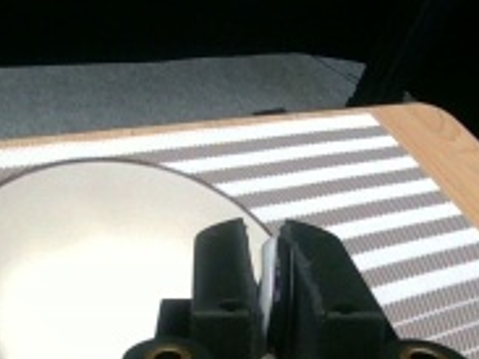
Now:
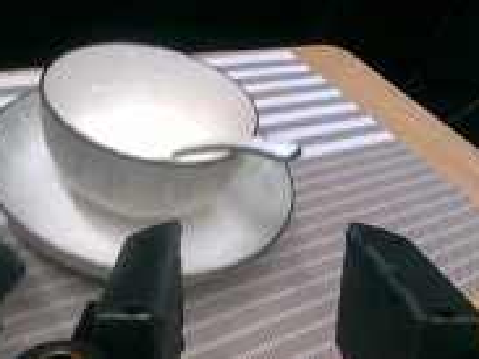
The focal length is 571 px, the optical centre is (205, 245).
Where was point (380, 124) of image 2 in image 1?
out of view
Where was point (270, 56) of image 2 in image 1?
[345, 121]
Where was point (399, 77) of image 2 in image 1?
out of view
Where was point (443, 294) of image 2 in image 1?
on the gripper
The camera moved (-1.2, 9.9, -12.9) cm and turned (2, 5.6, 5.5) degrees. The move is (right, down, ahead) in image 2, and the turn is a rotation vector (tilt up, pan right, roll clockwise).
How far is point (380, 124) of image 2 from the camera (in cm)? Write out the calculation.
Match in image 1: out of view, so can't triangulate
Estimated depth ≈ 49.0 cm
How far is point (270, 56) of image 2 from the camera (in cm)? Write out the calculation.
Match in image 1: (345, 121)
Lens distortion: small
With the camera's turn undone = (345, 121) rotated by (-2, -5.6, -5.5) degrees = (275, 134)
Parallax in y = 134 - 56 = 78 px
Pixels from centre = 134 - 245 = -111 px
Depth = (focal length * move down - pixels from centre * move ahead) / parallax = (571 * 9.9 - (-111) * (-12.9)) / 78 = (5652.9 - 1431.9) / 78 = 4221 / 78 = 54.1 cm
